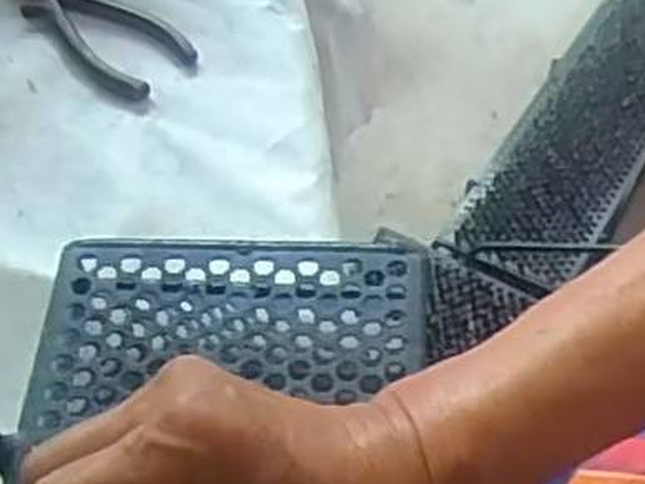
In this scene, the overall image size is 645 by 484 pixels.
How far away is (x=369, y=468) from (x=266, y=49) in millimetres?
348

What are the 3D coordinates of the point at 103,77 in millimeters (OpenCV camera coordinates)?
(-117, -88, 589)

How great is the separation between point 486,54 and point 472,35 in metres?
0.041

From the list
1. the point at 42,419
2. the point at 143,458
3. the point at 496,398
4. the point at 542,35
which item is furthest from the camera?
the point at 542,35

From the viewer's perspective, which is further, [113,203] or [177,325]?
[113,203]

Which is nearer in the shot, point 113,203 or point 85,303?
point 85,303

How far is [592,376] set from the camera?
318 millimetres

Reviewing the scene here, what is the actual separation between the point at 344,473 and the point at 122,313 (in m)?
0.161

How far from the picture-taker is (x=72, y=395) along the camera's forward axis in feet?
1.323

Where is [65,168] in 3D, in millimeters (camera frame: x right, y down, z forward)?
(-129, -37, 551)

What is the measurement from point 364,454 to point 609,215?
2.940 feet

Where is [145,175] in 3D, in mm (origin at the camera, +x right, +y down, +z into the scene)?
(-88, -33, 545)

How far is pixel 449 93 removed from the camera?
1.369 metres

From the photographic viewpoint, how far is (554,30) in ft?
4.812

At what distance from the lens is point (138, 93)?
1.914ft

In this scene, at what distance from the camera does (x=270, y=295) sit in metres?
0.429

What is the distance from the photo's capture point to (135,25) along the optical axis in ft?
2.018

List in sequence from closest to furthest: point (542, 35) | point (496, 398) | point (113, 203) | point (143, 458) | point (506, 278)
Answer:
point (143, 458), point (496, 398), point (113, 203), point (506, 278), point (542, 35)

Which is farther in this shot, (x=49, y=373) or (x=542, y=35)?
(x=542, y=35)

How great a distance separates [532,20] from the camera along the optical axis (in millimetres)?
1479

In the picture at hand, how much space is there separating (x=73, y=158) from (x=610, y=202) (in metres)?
0.744

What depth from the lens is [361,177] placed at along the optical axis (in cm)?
124.4

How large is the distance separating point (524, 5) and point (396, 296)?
116.2cm
